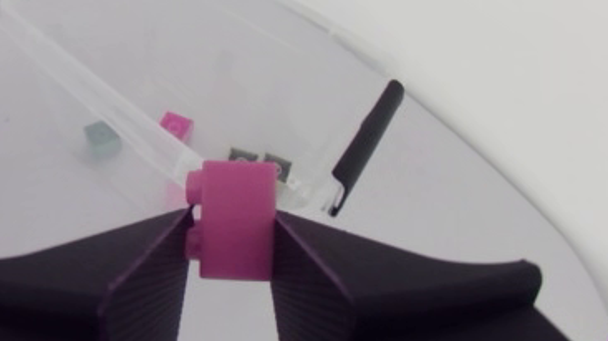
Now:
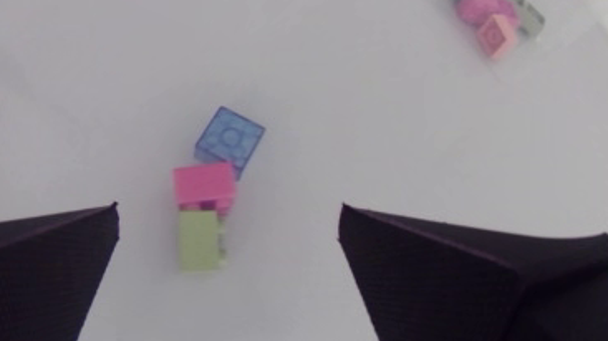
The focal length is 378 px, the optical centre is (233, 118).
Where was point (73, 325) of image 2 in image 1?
on the gripper
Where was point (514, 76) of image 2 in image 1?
hidden
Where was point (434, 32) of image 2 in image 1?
hidden
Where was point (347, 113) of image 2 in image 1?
out of view
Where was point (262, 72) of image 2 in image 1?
out of view
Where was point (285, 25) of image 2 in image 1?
out of view
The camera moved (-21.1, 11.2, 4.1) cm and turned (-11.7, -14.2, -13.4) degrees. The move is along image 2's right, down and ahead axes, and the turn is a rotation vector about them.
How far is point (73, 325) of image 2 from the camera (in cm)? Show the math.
In image 1: it moves with the camera, so can't triangulate
Estimated depth ~ 7.3 cm
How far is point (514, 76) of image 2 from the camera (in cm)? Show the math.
In image 1: hidden, so can't triangulate
Estimated depth ~ 29.6 cm
